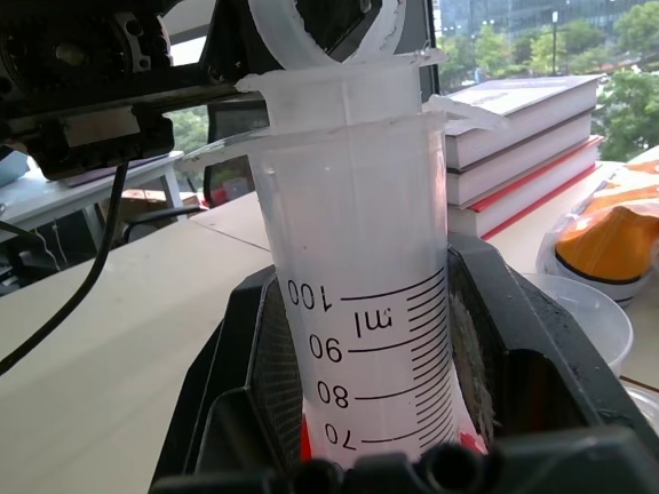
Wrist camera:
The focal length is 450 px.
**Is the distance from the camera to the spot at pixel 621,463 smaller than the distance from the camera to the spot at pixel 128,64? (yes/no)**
yes

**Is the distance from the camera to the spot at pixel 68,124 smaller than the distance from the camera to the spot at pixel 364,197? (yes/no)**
no

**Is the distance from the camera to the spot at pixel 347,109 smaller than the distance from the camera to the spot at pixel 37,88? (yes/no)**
yes

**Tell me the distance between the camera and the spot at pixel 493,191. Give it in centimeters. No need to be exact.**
47

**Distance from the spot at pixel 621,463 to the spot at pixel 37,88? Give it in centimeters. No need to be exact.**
14

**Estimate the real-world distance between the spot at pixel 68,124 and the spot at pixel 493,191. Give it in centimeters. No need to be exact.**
43

